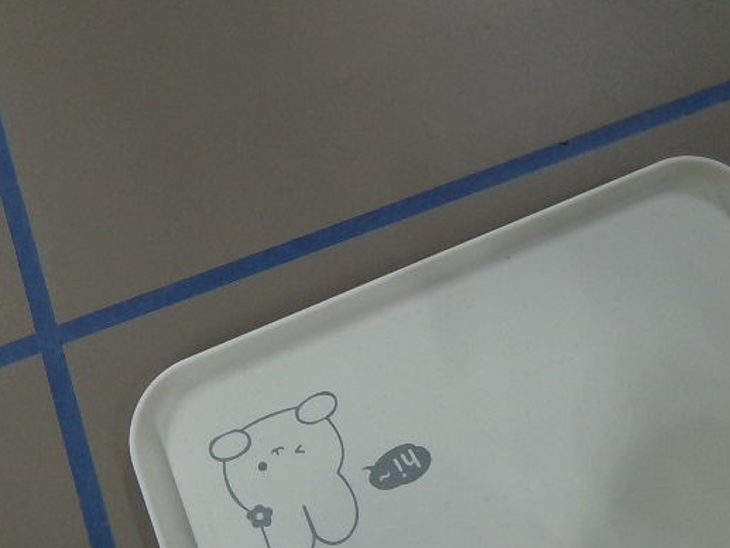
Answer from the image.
What's the depth to the spot at pixel (79, 136)?
34 cm

For this image, determine the depth of the spot at pixel (442, 370).
29 cm

How far back from the lens is the spot at pixel (331, 360)?
30 cm

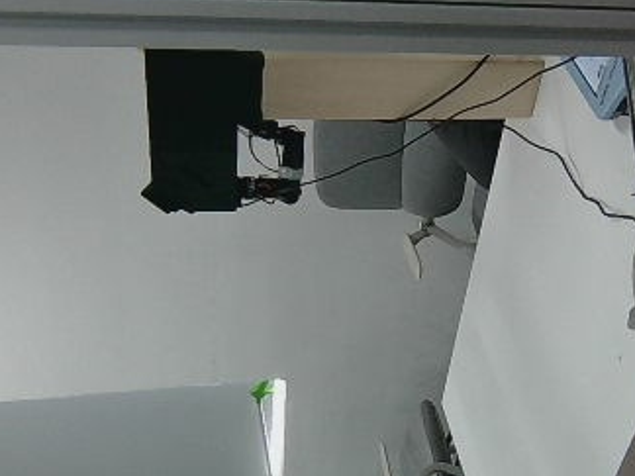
What's the depth to the spot at pixel (445, 36)?
51 cm

For this image, determine the depth of the spot at pixel (490, 277).
151 cm

How far back from the lens is the spot at pixel (77, 8)?
47 cm

